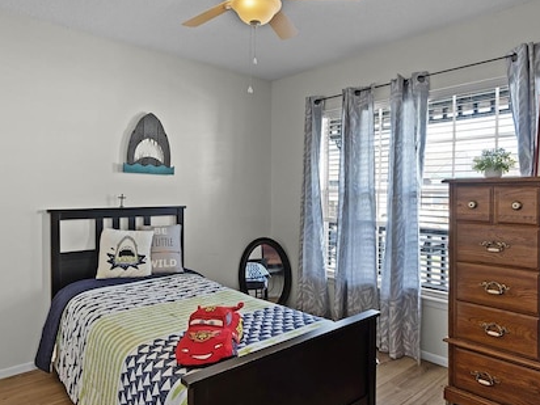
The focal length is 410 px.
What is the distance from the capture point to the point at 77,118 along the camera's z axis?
321cm

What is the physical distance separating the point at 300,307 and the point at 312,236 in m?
0.77

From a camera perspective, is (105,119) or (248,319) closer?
(248,319)

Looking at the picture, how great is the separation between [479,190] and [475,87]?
1.03m

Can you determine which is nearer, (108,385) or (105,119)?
(108,385)

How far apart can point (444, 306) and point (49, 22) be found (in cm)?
369

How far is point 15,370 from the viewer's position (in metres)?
2.98

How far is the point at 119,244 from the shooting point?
3237mm

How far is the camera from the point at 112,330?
7.37ft

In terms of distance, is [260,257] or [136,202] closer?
[136,202]

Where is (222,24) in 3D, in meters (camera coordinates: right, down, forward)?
(-0.36, -1.35, 3.07)

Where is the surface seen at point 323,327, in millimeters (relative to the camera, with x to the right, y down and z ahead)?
(268, 630, 2119)

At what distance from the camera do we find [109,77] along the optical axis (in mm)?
3365

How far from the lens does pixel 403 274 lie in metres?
3.34

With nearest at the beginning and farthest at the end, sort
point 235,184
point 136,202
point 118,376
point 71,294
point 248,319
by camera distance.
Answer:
point 118,376, point 248,319, point 71,294, point 136,202, point 235,184

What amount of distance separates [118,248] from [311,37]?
2.28 metres

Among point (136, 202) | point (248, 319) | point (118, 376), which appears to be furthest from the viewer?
point (136, 202)

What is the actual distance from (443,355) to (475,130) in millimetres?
1728

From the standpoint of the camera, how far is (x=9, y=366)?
297 centimetres

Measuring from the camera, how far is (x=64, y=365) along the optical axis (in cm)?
272

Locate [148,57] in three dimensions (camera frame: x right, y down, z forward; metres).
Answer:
(-1.08, -1.29, 3.59)

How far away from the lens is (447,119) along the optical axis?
10.6 feet

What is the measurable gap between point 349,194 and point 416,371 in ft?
4.95
